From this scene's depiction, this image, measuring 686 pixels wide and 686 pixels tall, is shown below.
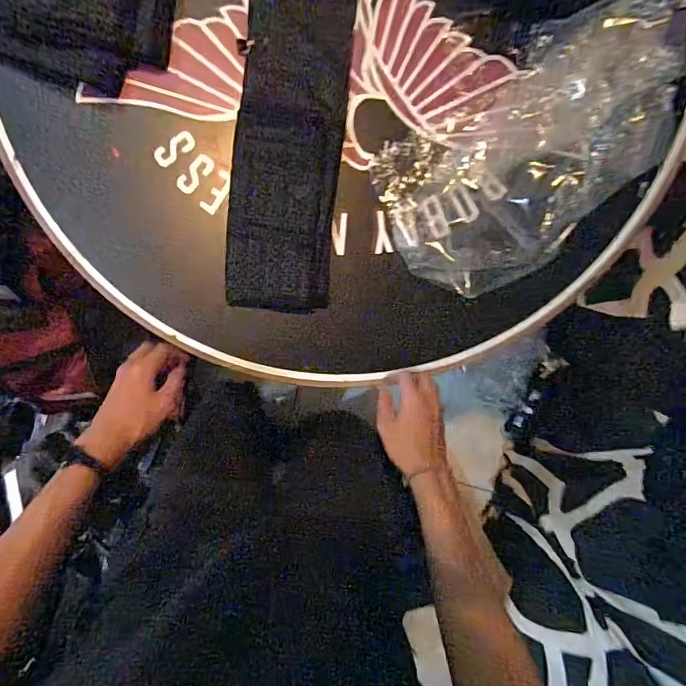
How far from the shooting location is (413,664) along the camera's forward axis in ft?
1.31

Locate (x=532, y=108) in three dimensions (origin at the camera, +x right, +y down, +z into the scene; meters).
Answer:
(0.242, -0.300, 0.644)

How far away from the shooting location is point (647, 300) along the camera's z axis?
1.03 meters

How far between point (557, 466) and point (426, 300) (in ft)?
2.42

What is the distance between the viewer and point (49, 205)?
23.63 inches

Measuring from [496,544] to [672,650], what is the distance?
39.9 centimetres

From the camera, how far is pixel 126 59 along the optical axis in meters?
0.61

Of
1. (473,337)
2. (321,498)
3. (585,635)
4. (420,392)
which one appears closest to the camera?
(321,498)

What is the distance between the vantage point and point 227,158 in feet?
2.03

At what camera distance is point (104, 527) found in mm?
391

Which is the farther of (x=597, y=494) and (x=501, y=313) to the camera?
(x=597, y=494)

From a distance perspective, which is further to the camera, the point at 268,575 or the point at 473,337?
the point at 473,337

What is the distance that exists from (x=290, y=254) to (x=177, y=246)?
158 mm

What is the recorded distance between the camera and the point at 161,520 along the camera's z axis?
16.56 inches

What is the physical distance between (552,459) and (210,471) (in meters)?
0.96

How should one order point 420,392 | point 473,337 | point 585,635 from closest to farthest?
1. point 420,392
2. point 473,337
3. point 585,635

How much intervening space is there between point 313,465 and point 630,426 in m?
0.85

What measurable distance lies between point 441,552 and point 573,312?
894 millimetres

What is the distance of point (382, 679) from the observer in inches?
15.27

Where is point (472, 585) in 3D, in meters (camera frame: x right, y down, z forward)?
(0.125, 0.238, 0.438)

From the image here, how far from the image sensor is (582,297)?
1192mm

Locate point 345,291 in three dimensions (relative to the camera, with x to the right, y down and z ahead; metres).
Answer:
(0.001, -0.068, 0.649)

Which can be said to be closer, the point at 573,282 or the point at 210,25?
the point at 210,25
